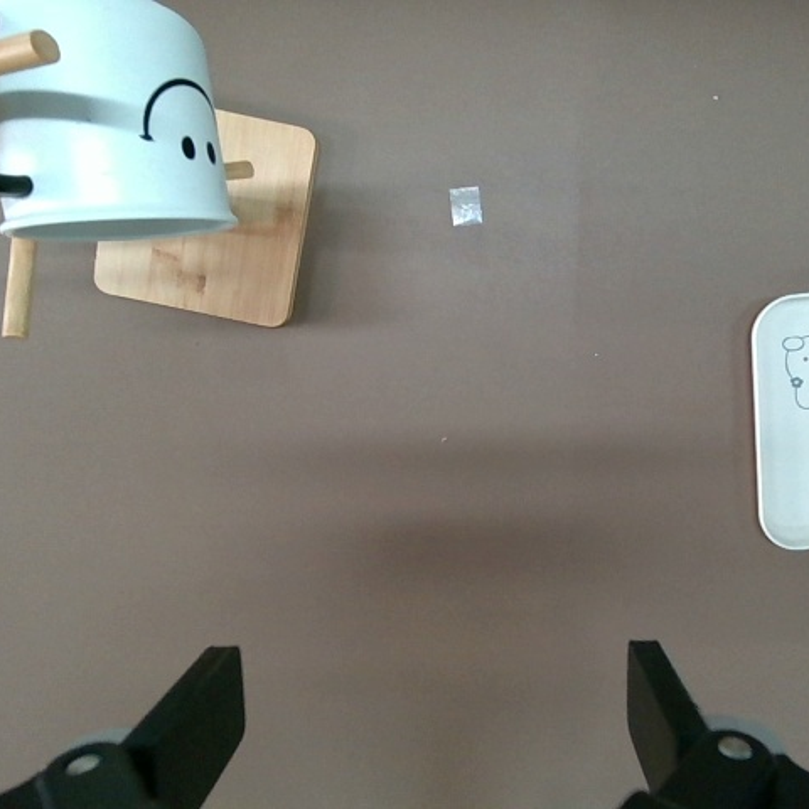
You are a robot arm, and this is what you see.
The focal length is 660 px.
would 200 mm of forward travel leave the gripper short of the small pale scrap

Yes.

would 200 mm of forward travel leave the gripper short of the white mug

No.

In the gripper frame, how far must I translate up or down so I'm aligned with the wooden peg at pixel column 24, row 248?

Up: 125 mm.

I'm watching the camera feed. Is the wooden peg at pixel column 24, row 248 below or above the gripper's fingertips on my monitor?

Above.

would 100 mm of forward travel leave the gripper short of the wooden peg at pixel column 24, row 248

Yes.

